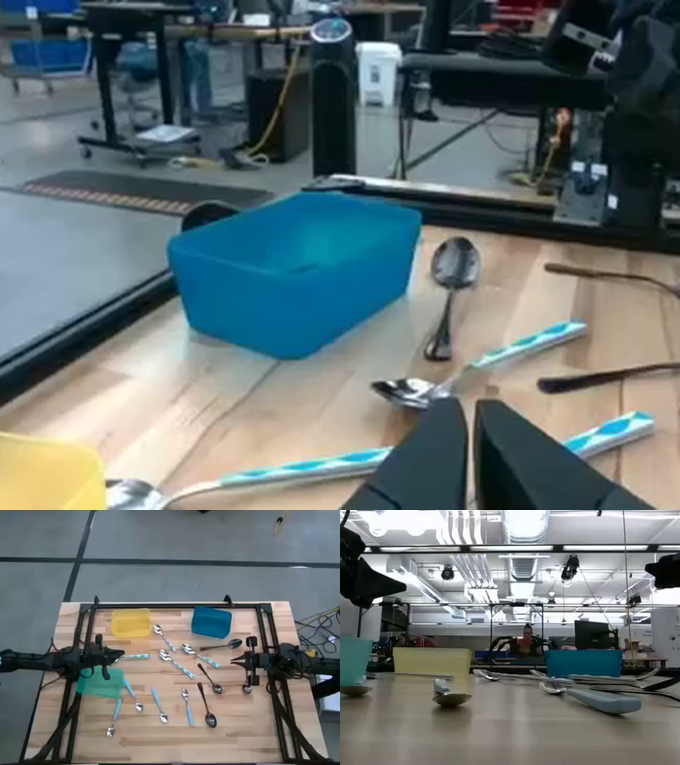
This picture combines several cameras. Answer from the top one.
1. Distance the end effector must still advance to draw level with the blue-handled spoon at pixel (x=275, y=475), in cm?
19.9
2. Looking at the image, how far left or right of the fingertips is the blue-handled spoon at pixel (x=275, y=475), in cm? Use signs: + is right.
-7.7
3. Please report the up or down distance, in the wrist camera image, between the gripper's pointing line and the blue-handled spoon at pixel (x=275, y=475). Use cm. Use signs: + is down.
14.3
